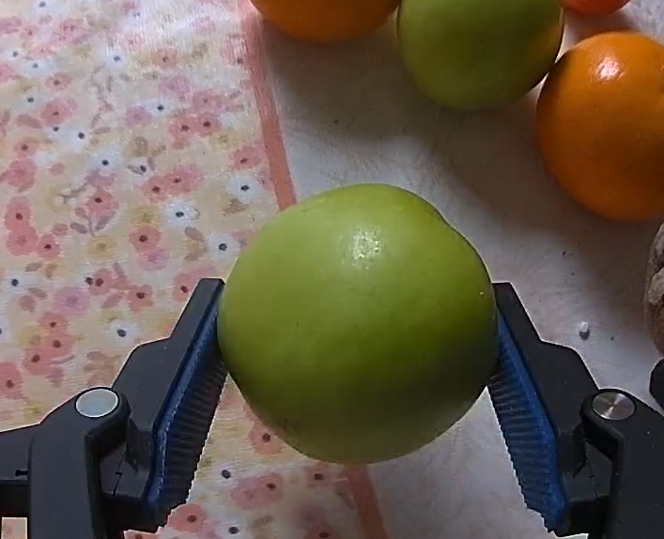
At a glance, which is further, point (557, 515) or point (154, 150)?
point (154, 150)

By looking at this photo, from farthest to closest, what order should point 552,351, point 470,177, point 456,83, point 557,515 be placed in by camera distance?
point 470,177
point 456,83
point 552,351
point 557,515

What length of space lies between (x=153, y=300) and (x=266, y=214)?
4.2 centimetres

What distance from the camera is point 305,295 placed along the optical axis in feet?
0.295

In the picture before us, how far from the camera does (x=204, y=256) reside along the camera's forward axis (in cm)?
16.5

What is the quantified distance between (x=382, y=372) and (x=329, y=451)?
0.070 feet

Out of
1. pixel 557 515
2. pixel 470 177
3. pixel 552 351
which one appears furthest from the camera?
pixel 470 177

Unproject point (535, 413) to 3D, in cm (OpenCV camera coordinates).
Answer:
(3.0, 2.2, 8.1)

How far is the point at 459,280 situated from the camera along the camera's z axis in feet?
0.309

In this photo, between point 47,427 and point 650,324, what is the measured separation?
0.132 metres

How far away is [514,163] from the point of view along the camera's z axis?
18.3 cm

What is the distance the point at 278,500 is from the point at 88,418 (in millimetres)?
84

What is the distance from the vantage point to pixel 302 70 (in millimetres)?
185

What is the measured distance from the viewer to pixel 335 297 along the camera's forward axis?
0.089m

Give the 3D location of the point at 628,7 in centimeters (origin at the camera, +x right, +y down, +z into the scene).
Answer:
(13.2, -11.0, 21.1)

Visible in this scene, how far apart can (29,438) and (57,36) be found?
0.517 feet

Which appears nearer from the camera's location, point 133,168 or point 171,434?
point 171,434

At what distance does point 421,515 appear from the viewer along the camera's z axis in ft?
0.495

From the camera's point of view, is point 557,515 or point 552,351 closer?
point 557,515

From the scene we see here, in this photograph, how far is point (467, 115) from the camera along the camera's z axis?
186 millimetres

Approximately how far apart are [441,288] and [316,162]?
0.311ft

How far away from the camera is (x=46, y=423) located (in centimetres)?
7.5

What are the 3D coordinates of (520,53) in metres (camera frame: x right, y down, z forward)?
(0.055, -0.061, 0.152)
